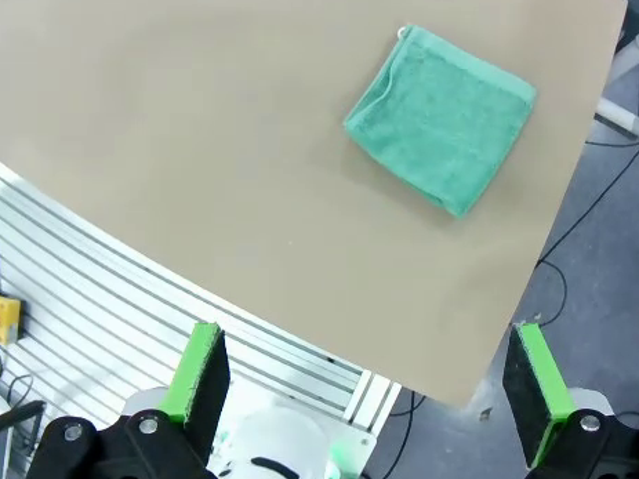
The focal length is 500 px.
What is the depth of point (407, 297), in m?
0.563
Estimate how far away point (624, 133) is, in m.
1.516
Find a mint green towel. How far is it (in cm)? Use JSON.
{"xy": [440, 118], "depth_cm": 56.0}
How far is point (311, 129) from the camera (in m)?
0.582
